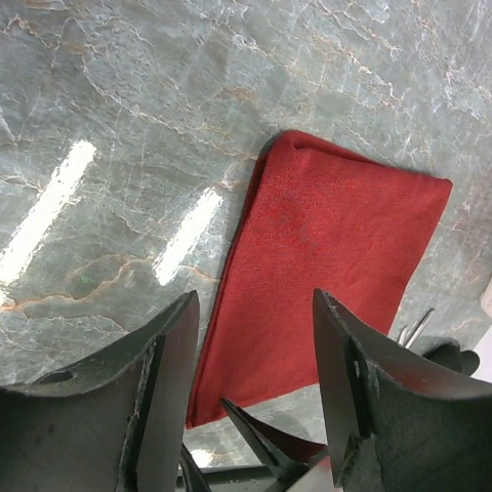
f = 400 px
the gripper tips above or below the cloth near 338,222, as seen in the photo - below
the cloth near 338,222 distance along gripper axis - 0.149 m
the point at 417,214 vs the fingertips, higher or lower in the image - higher
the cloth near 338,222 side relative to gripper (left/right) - right
